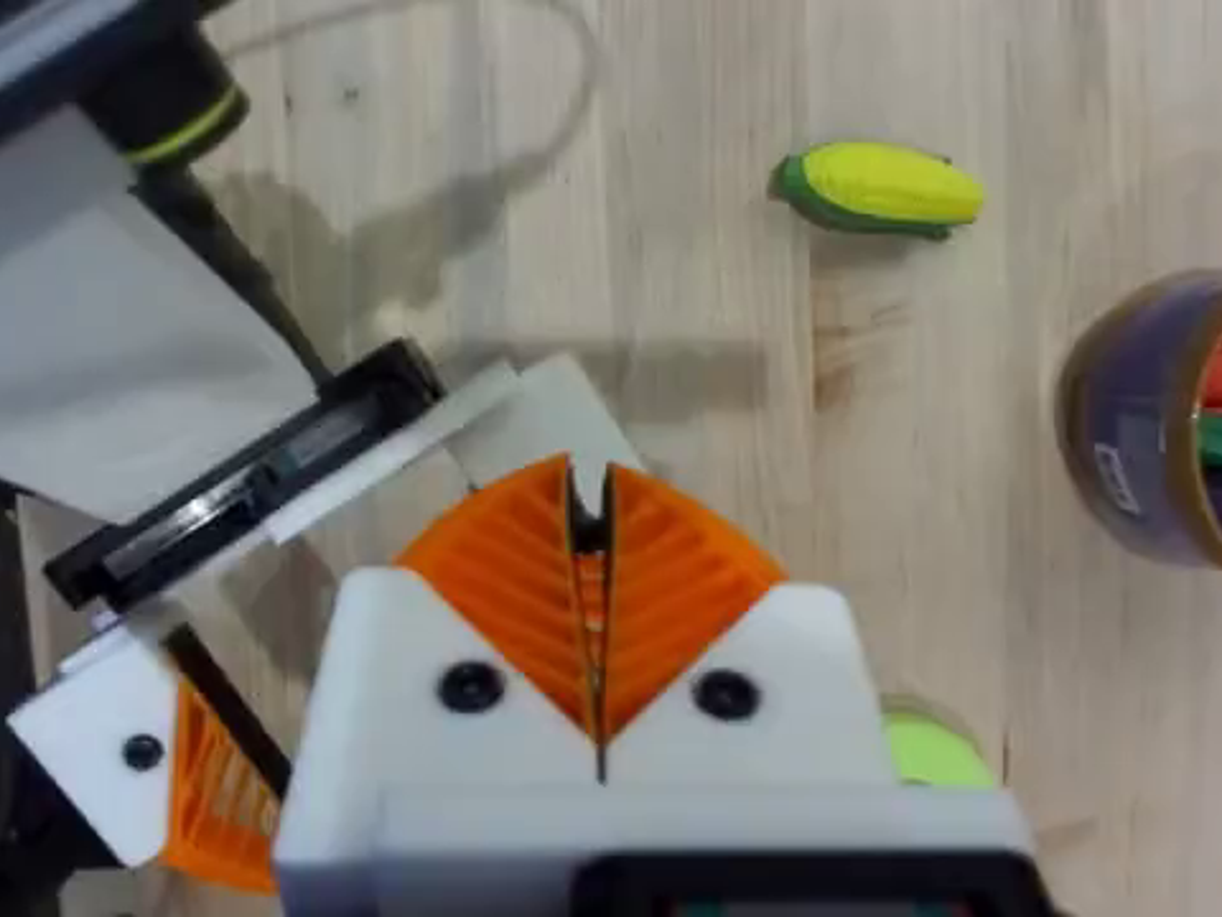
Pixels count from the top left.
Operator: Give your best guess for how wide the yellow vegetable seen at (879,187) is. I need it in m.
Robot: about 0.037 metres
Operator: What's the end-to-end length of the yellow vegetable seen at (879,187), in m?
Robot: about 0.090 metres
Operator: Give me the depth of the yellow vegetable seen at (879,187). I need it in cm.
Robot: about 39.2 centimetres
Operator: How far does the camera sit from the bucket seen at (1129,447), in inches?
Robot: about 14.8 inches
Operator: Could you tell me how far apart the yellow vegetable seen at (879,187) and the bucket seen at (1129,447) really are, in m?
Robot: about 0.147 metres
